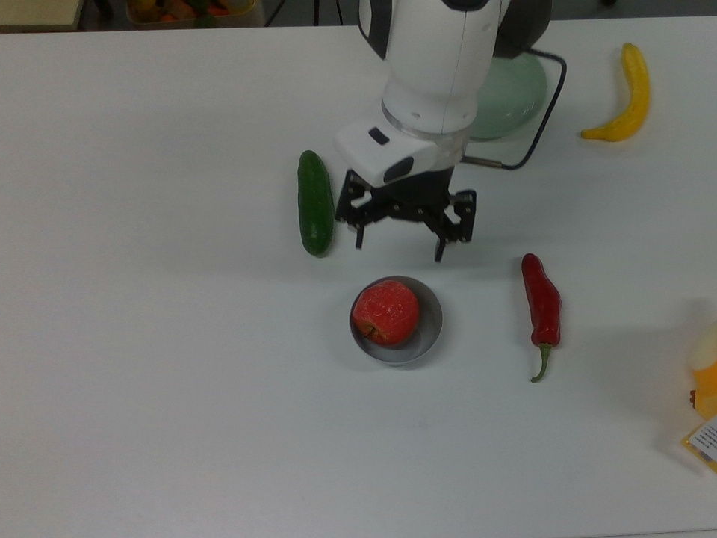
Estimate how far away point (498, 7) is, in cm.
51.6
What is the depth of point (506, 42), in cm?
62.5
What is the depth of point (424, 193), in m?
0.651
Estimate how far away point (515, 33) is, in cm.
61.7
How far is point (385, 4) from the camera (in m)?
0.554
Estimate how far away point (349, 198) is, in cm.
69.7
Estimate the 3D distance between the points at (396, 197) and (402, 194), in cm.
1.0
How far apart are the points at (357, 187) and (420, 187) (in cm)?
8.4
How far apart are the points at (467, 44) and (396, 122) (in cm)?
10.3
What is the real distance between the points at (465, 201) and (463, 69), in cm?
19.3
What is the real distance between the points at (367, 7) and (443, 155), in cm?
14.2
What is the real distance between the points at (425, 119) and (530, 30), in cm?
14.0
